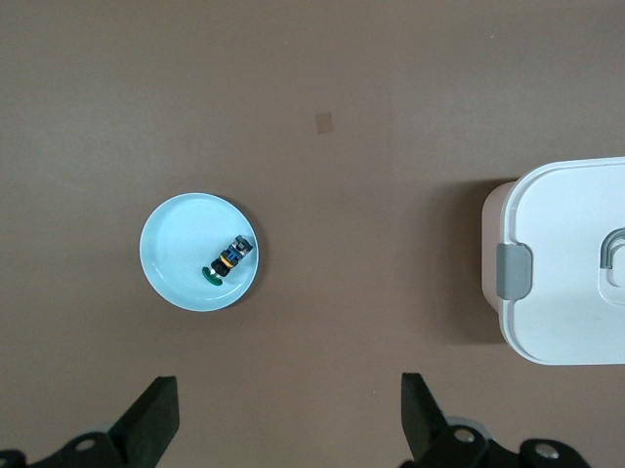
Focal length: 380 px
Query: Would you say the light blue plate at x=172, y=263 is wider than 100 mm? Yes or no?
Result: Yes.
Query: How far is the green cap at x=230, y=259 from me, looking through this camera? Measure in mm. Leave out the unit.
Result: 556
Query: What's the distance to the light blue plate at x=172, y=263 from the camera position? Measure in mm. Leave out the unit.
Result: 597
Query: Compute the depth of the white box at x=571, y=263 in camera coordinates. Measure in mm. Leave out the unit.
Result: 416
